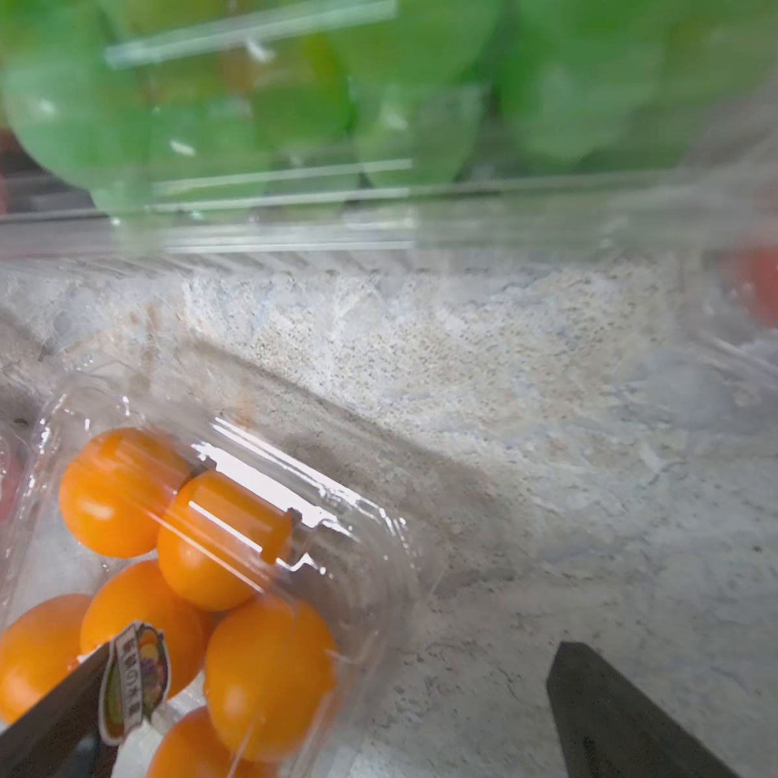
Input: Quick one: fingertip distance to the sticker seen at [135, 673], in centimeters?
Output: about 4.3 centimeters
